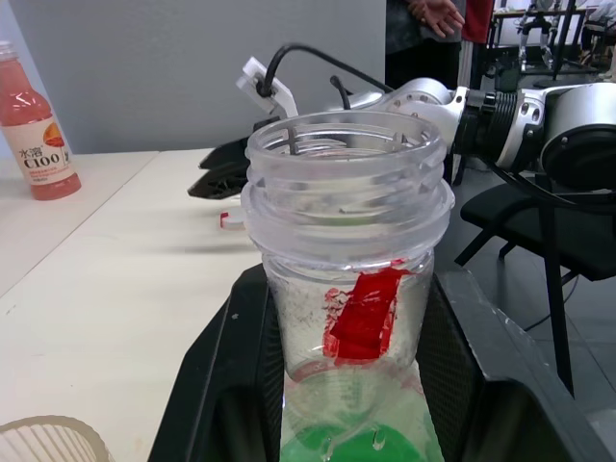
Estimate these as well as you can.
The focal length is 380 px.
sensor-to-point at <552, 117> distance (inches) = 11.6
sensor-to-point at <381, 59> distance (inches) = 23.6
the point at <595, 195> camera distance (inches) = 12.7
